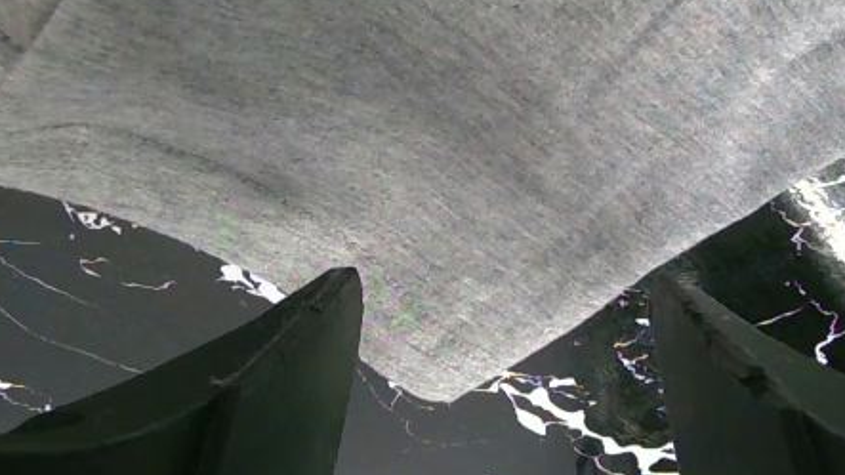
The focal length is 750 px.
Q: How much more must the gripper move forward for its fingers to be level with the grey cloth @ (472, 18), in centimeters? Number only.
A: 3.2
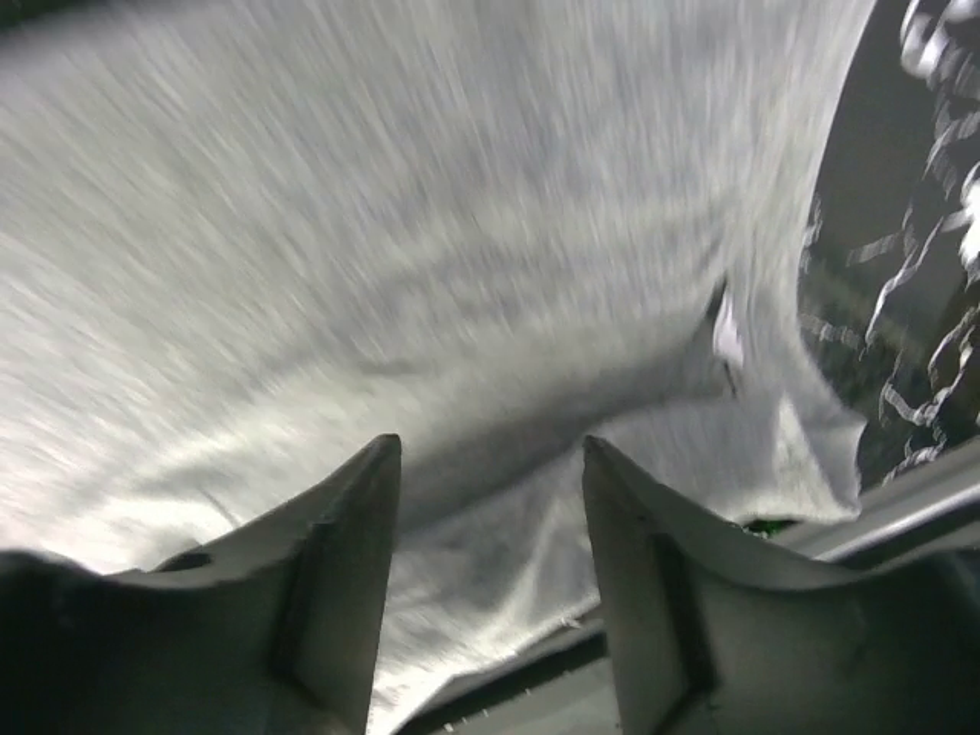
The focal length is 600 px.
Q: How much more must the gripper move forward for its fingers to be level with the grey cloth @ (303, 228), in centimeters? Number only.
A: 3.4
